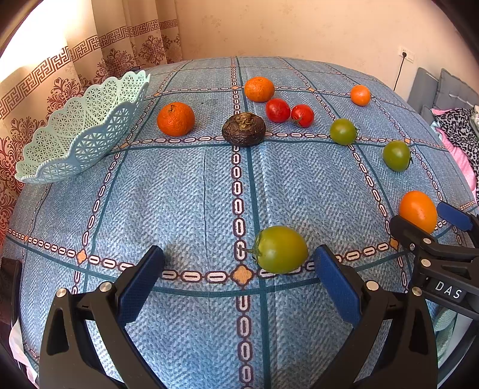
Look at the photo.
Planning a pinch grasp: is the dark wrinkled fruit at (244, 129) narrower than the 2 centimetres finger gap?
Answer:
No.
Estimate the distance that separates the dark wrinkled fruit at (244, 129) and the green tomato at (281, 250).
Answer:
Roughly 10.9 centimetres in a straight line.
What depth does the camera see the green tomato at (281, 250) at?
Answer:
It's roughly 9.1 centimetres from the lens.
